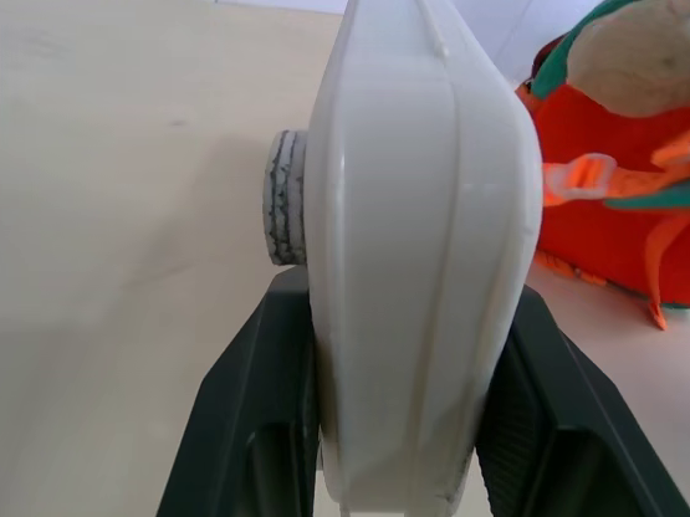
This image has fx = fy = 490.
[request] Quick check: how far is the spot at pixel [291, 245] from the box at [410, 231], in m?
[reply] Best guess: 0.019 meters.
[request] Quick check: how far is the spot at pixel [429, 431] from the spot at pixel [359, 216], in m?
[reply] Best guess: 0.034 meters.
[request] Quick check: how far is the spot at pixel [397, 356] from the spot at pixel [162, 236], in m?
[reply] Best guess: 0.199 meters.
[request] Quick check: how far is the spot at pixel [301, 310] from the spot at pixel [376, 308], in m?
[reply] Best guess: 0.015 meters.
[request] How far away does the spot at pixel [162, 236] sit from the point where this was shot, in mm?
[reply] Approximately 237 millimeters.
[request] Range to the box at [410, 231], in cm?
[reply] Approximately 5.8 centimeters.
